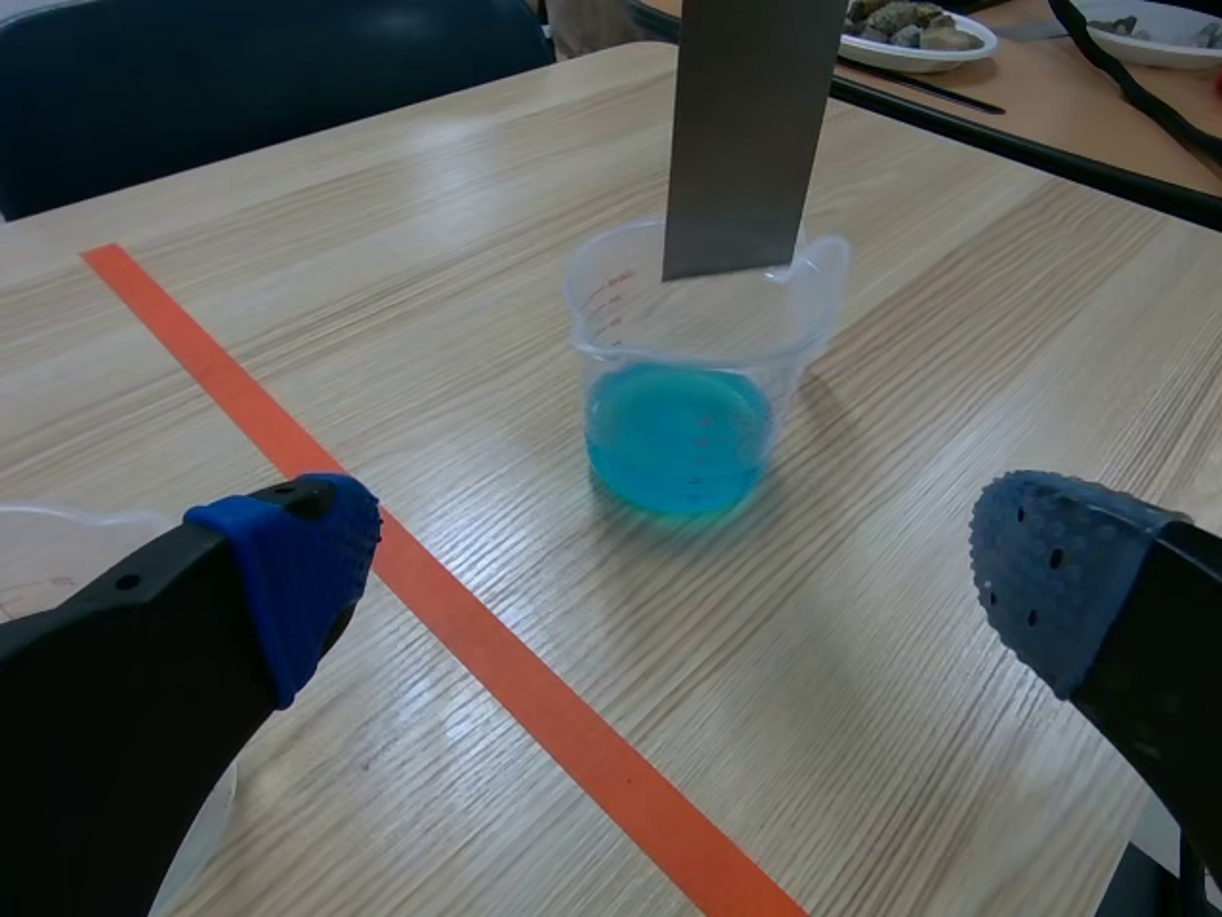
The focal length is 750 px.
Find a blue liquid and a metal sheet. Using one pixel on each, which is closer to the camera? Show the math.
Blue liquid: pixel (676, 438), depth ~ 27.1 cm
Metal sheet: pixel (757, 58), depth ~ 24.4 cm
Depths: 24.4 < 27.1
Closer to the camera: metal sheet
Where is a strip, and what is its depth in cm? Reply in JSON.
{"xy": [690, 849], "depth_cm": 21.2}
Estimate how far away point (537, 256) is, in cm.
43.1
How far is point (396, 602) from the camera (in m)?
0.266
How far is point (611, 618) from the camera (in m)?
0.265
